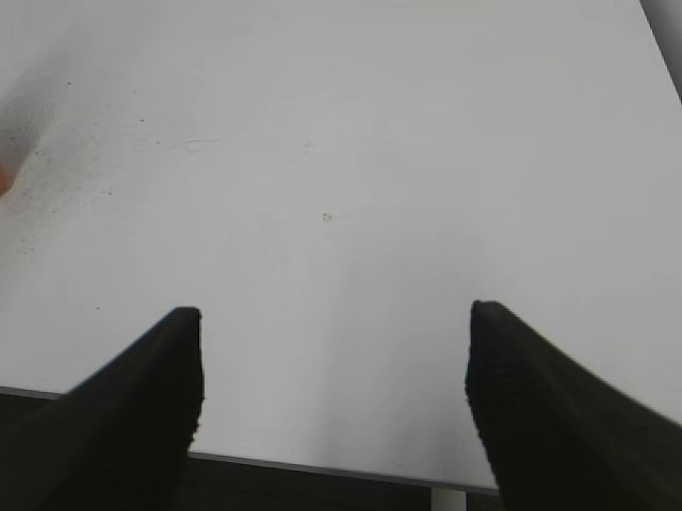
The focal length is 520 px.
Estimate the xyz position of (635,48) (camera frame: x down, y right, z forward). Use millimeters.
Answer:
(-201, 312, 563)

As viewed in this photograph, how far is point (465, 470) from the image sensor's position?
1.027ft

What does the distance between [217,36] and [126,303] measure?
1.095 ft

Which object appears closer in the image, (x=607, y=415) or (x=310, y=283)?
(x=607, y=415)

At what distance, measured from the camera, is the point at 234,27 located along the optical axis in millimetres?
587

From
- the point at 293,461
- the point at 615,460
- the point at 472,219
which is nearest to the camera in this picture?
the point at 615,460

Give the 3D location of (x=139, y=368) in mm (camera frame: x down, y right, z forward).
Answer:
(23, -35, 89)

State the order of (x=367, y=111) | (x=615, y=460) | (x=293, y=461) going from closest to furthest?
(x=615, y=460), (x=293, y=461), (x=367, y=111)

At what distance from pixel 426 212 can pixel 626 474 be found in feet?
1.220

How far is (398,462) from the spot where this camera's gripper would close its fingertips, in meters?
0.225

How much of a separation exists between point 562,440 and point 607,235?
0.383 meters

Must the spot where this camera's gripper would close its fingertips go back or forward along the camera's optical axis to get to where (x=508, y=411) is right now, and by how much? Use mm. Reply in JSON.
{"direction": "back", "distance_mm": 24}

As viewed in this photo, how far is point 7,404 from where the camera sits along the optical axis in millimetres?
344

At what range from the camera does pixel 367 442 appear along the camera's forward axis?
1.054ft

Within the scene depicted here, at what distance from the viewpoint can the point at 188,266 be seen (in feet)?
1.299

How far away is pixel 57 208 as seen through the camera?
43.0 centimetres

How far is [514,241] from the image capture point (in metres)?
0.411

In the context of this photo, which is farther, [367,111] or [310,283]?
[367,111]

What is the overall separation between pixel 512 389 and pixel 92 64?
574mm

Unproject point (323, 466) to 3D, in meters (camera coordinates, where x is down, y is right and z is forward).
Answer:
(0.138, -0.012, 0.313)

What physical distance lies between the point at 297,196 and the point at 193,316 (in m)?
0.331

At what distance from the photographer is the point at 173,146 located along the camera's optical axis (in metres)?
0.474

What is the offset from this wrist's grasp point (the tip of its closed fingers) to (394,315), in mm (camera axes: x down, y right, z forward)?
(31, 38, 251)

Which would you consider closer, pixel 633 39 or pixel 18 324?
pixel 18 324

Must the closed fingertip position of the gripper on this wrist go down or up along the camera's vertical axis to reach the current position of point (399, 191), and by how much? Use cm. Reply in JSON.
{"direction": "up", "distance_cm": 6.4}

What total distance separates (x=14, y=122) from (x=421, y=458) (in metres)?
0.462

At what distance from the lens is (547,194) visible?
1.445 feet
